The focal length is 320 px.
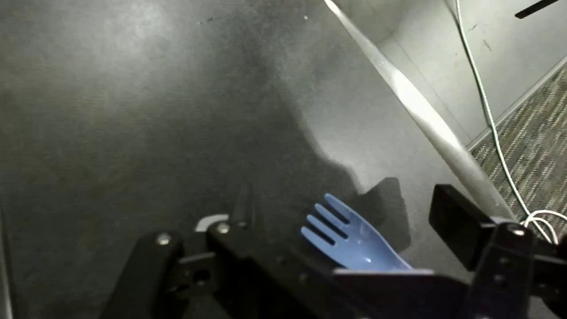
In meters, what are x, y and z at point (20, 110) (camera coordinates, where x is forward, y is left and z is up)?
(0.151, 0.123, 0.023)

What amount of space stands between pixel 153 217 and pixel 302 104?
9.5cm

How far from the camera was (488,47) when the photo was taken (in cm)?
115.2

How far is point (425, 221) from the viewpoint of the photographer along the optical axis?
0.186 meters

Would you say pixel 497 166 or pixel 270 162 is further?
pixel 497 166

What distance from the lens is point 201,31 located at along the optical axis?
0.547 ft

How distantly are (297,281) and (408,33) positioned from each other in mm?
1196

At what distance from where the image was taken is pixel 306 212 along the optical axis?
17.4 cm

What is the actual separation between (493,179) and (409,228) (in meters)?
1.176

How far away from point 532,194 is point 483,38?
0.586m

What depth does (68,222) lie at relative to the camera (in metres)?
0.154

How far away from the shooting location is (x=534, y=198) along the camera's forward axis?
1.178 m

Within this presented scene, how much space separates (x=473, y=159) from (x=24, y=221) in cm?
32.5

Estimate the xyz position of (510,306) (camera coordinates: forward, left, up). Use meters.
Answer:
(0.072, -0.050, -0.033)

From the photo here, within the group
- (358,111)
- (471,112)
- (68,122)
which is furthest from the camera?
(471,112)

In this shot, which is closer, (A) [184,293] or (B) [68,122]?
(A) [184,293]

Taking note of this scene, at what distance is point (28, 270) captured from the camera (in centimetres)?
15.1

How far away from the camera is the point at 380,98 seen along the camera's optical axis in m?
0.183

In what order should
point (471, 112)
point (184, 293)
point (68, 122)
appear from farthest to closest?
point (471, 112) → point (68, 122) → point (184, 293)

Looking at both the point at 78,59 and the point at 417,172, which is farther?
the point at 417,172

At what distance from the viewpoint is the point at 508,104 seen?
3.840 ft

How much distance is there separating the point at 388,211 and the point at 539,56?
1.395 m

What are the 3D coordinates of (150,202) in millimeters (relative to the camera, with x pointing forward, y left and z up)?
(160, 66, -21)
